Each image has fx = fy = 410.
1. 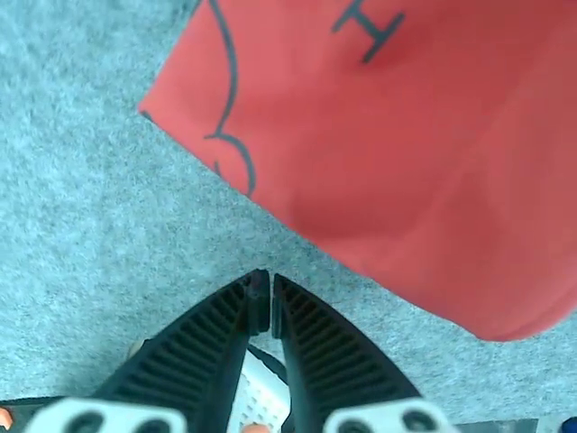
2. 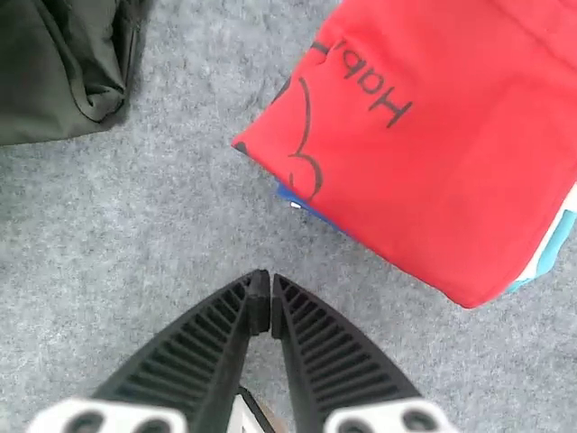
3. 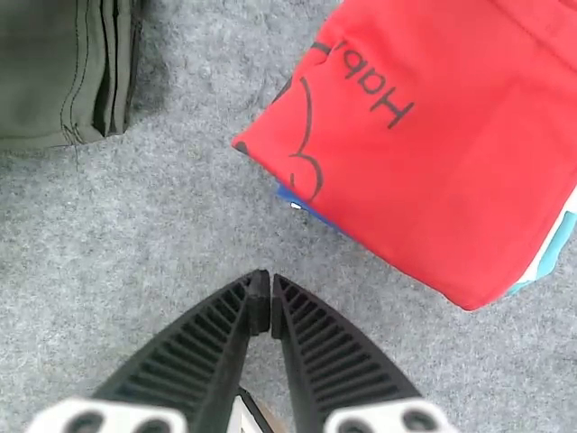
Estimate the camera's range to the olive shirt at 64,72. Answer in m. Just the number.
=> 0.238
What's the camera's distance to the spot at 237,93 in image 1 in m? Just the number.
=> 0.130
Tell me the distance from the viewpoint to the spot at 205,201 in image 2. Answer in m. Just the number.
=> 0.255
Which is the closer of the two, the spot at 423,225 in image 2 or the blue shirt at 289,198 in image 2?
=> spot at 423,225 in image 2
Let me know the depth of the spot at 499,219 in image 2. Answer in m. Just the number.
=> 0.187
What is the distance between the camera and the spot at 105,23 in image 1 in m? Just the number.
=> 0.171
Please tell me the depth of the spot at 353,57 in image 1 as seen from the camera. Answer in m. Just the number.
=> 0.125
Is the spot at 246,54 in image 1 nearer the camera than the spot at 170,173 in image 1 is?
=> yes
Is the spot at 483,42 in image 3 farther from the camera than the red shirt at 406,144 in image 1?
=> yes
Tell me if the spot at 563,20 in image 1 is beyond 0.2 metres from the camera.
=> no
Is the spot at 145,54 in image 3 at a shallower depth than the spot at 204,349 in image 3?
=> no
